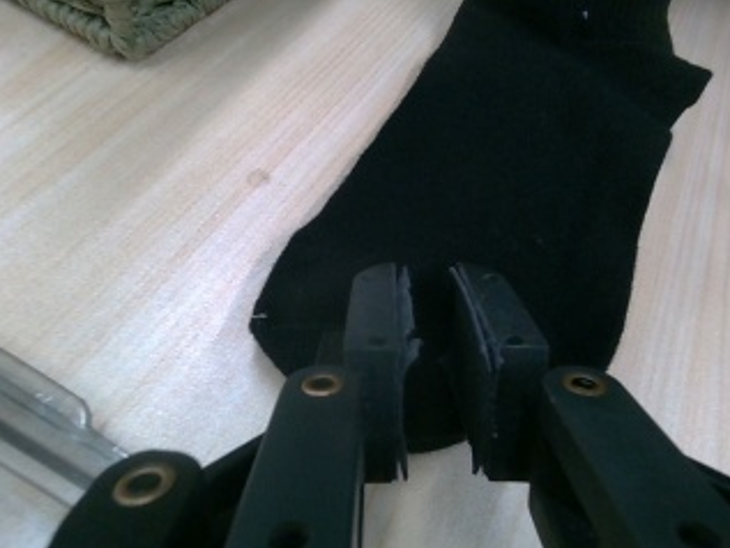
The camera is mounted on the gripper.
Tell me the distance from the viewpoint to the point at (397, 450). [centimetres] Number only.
7.1
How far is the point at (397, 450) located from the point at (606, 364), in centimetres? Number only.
6.6
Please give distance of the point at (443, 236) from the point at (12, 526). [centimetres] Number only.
10.1
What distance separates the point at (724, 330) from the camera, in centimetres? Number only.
14.3
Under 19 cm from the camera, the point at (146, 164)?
Yes
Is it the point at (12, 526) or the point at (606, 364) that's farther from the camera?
point at (606, 364)
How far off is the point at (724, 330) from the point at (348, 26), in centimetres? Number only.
15.6
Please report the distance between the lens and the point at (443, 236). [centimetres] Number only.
11.9
